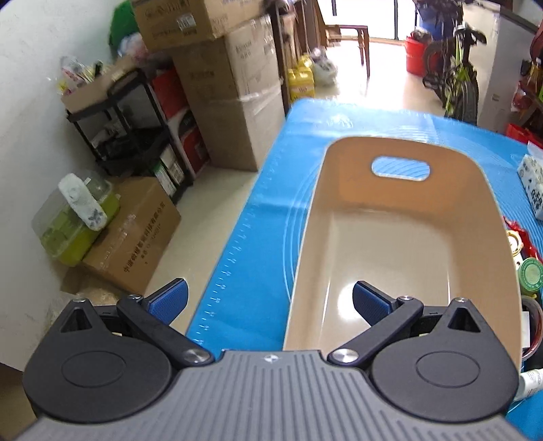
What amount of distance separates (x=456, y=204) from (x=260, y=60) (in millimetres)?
910

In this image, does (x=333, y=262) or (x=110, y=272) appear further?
(x=110, y=272)

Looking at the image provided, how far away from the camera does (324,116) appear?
0.513 m

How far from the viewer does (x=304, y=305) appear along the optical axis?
21.6 centimetres

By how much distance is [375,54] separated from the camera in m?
2.003

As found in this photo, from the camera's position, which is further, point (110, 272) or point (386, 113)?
point (110, 272)

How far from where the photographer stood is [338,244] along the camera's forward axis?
321 millimetres

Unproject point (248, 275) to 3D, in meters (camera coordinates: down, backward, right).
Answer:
(0.070, -0.318, -0.030)

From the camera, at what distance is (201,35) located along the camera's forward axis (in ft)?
1.906

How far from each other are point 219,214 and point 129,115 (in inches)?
23.49

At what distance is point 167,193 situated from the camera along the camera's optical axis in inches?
39.71

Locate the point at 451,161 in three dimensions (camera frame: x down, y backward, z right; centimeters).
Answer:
(-7.6, -25.6, 22.8)

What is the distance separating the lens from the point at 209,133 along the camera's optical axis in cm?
102.4

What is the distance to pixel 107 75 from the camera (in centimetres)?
57.2

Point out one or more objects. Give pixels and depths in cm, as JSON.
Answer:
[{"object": "beige bin", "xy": [400, 258], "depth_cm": 29.2}]

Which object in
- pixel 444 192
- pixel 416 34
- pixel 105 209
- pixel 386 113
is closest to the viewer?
pixel 444 192

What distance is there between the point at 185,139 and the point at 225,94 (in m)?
0.302

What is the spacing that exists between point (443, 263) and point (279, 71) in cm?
117.6
